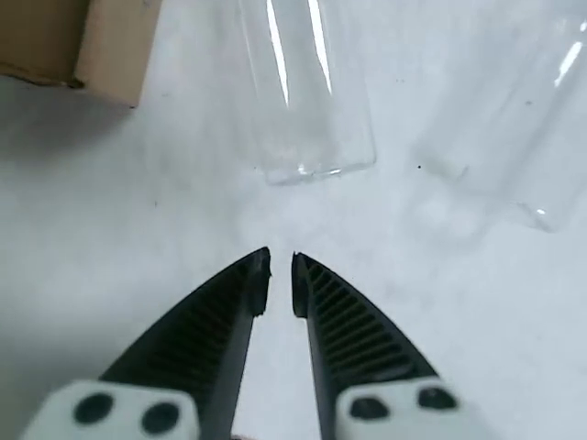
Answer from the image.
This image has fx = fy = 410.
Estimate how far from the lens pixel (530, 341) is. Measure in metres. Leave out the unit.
0.211

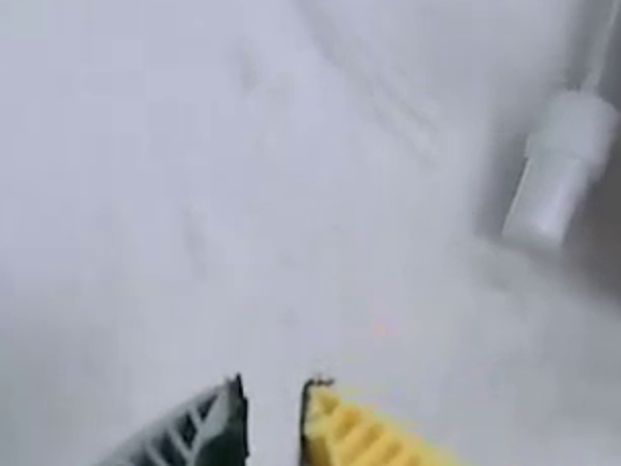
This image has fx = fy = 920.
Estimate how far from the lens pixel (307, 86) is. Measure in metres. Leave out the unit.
0.275

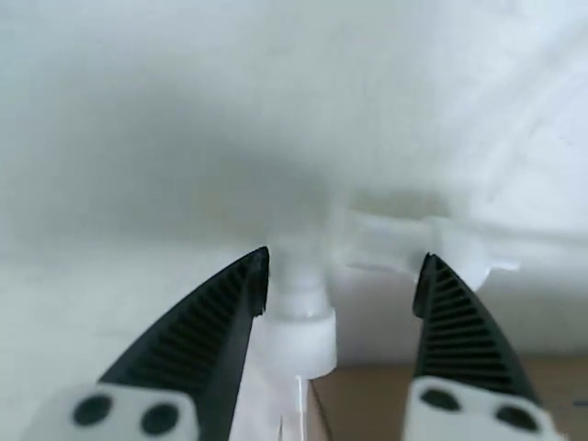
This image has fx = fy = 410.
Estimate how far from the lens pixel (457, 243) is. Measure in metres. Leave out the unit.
0.152

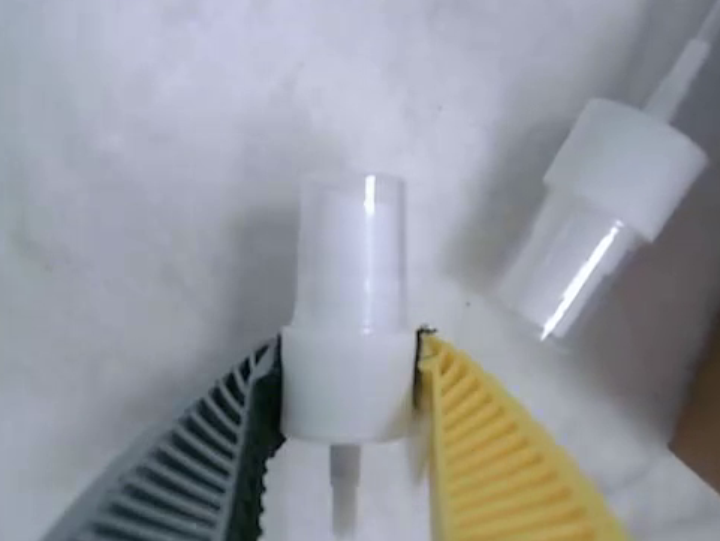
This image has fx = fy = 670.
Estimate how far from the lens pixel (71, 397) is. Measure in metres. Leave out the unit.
0.139

